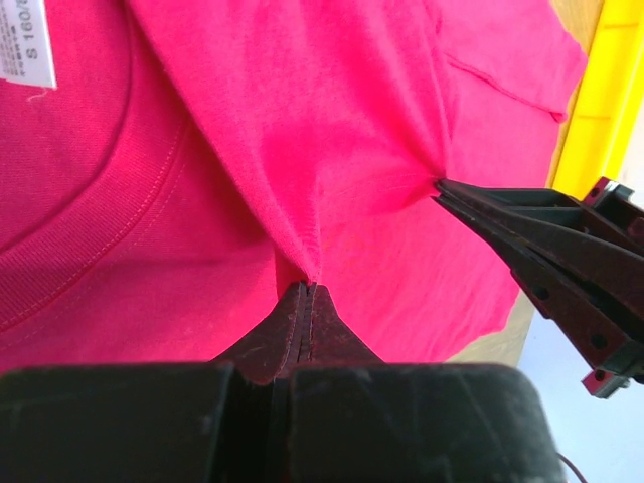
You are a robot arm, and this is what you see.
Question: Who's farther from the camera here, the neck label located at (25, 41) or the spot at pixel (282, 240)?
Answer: I'd go with the spot at pixel (282, 240).

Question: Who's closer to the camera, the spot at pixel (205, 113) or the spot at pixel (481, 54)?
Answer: The nearer one is the spot at pixel (205, 113).

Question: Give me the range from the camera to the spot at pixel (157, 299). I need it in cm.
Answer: Somewhere near 14.8 centimeters.

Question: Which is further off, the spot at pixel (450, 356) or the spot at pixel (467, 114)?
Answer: The spot at pixel (450, 356) is further away.

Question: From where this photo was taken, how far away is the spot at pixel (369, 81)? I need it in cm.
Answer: Its depth is about 18.7 centimeters.

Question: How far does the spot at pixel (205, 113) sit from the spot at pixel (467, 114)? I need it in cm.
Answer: Roughly 24.1 centimeters in a straight line.

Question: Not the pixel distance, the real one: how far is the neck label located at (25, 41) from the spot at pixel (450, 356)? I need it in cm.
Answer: It comes to 44.1 centimeters.

